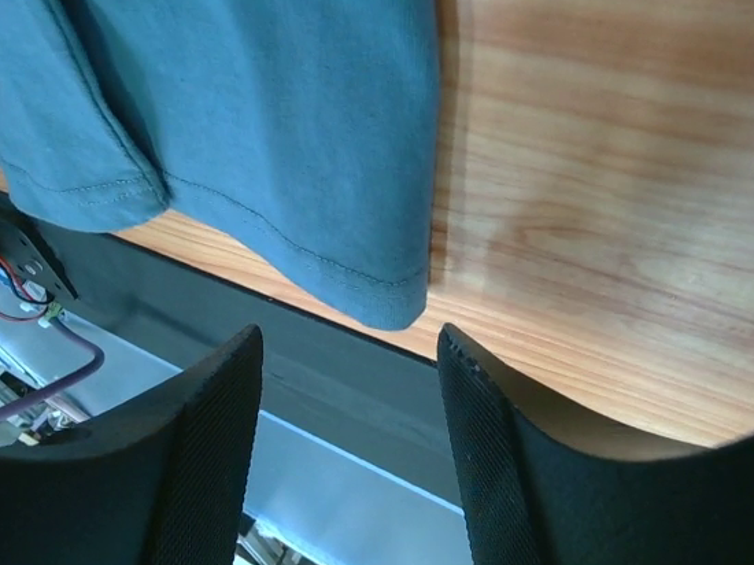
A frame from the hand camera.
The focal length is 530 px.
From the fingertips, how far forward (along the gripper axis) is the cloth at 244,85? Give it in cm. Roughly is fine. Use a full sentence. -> Counting only the direction the gripper points, the cloth at 244,85 is ahead of the jaw tips by 4 centimetres.
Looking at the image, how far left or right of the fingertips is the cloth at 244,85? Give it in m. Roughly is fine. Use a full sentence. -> The side-to-side move that centers the gripper on the cloth at 244,85 is 0.03 metres left.
